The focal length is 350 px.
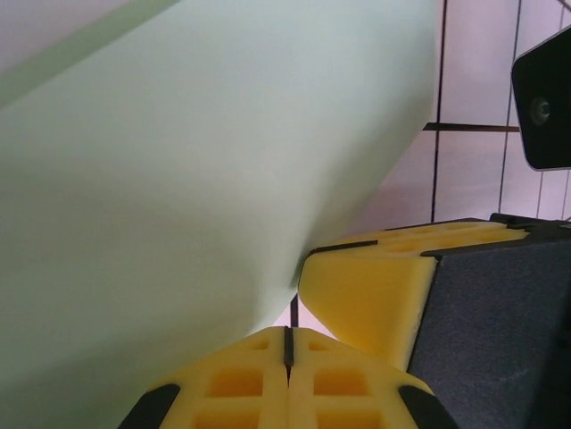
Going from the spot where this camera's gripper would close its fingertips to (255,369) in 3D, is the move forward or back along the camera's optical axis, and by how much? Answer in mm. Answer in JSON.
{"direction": "back", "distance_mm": 23}

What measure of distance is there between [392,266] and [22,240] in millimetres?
82

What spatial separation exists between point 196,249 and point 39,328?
0.039 m

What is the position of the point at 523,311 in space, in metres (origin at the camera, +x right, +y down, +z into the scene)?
(0.056, 0.022, 0.082)

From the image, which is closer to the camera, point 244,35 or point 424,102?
point 244,35

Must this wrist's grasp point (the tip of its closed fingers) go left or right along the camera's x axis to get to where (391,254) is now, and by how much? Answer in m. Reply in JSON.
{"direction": "right", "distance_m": 0.028}

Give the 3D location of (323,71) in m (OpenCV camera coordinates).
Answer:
(0.013, -0.049, 0.119)

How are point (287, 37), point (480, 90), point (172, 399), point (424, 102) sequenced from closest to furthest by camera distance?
point (172, 399), point (287, 37), point (424, 102), point (480, 90)

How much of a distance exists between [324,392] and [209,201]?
0.055 m

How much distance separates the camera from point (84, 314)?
7.9cm

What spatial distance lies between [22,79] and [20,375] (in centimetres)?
6.0

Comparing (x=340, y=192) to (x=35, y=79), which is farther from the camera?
(x=340, y=192)

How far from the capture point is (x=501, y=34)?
0.214 m

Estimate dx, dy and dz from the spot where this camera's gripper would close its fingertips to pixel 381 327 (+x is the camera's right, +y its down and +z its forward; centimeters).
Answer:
(2.3, -0.6, -0.4)

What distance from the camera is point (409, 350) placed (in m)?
0.086

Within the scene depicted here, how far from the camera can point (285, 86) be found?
0.110m

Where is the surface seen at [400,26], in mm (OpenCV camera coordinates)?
(48, -79, 146)

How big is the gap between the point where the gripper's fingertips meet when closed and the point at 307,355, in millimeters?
20

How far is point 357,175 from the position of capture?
14.0cm

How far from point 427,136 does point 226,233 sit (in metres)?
0.121

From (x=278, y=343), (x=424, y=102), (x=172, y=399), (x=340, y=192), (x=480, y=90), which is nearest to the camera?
(x=172, y=399)

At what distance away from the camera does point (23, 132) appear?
0.225 ft

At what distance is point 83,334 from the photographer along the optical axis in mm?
79

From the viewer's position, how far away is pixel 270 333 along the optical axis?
3.37 inches

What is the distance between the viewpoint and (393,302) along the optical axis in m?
0.088

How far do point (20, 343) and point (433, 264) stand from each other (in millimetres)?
92
